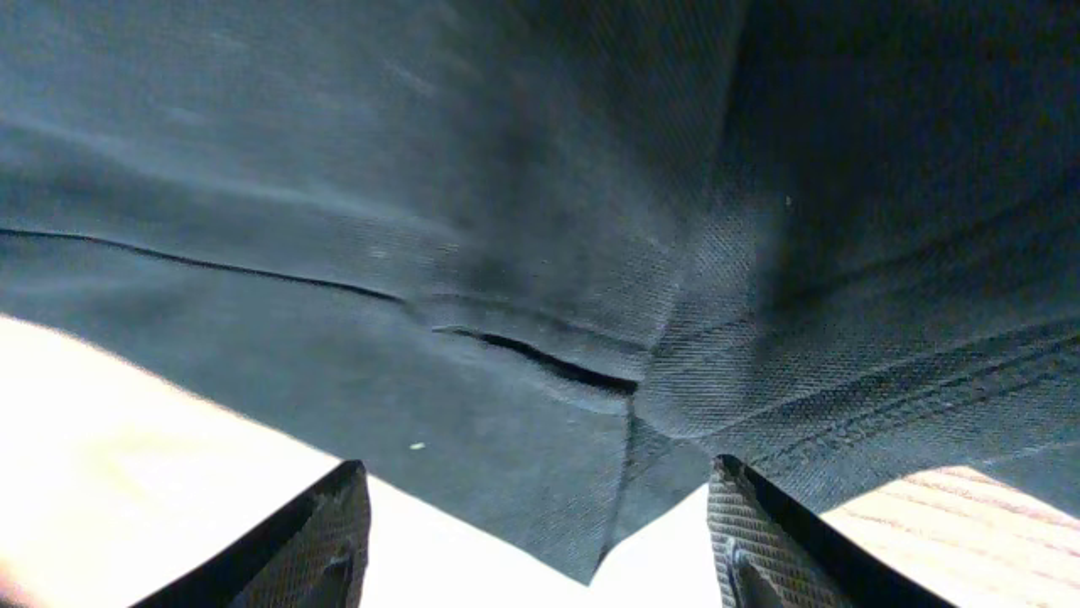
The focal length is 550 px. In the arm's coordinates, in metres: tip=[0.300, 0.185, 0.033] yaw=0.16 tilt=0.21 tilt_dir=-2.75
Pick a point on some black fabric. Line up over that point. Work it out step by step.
Black fabric: pixel (426, 220)
Where the gripper would land: (572, 364)
Offset right in the picture ≈ -0.034 m
Offset up in the picture ≈ 0.035 m
Picture right, in the arm's axes = (cos(yaw), sin(yaw)) = (cos(0.16), sin(0.16)) = (0.987, 0.159)
Picture up, in the arm's axes = (-sin(yaw), cos(yaw)) = (-0.159, 0.987)
Move = offset right × picture right + offset up × picture up = -0.034 × (0.987, 0.159) + 0.035 × (-0.159, 0.987) = (-0.039, 0.029) m
Goal = tip + move = (0.300, 0.185) + (-0.039, 0.029) = (0.261, 0.214) m
Distance to move = √((-0.039)² + 0.029²) = 0.049 m
Lined up before moving (within 0.02 m)? 0.049 ≥ 0.02, so no
